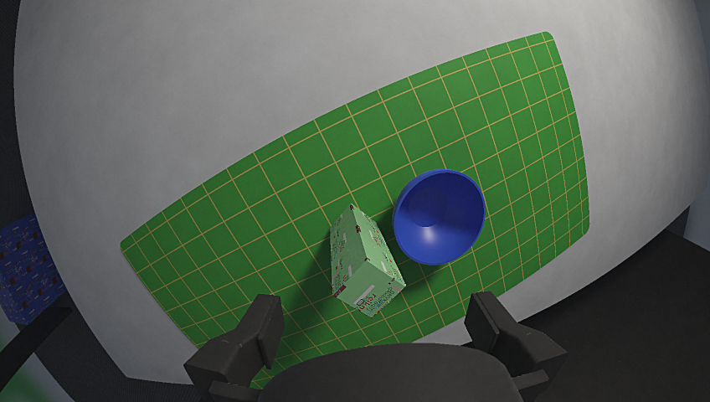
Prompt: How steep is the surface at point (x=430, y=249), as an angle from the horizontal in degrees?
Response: 63

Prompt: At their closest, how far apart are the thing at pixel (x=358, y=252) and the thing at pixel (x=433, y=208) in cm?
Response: 1

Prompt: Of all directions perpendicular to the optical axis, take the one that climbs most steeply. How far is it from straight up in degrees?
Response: 73

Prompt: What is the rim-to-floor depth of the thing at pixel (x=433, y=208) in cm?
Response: 4

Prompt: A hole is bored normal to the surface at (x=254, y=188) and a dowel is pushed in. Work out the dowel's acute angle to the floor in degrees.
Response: 90

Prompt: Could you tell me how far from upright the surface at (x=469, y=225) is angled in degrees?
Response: 20

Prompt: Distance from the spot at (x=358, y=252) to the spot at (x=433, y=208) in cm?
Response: 14

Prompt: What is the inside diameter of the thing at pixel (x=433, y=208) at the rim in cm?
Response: 9

